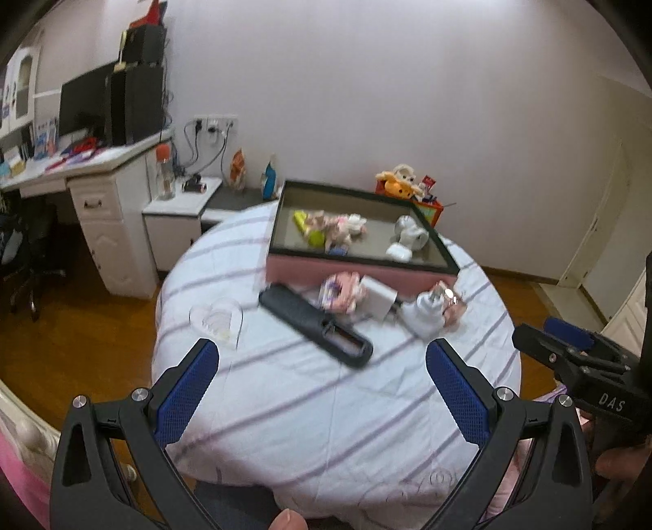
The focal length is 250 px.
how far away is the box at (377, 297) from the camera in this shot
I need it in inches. roughly 11.9 in
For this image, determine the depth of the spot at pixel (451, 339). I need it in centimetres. roughly 30.0 cm
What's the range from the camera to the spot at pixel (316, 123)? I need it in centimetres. roughly 108.6 cm
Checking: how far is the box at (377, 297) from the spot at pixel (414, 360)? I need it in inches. roughly 3.5 in
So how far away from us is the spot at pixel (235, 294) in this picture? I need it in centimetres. roughly 29.9 cm
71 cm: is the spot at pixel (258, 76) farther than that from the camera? yes
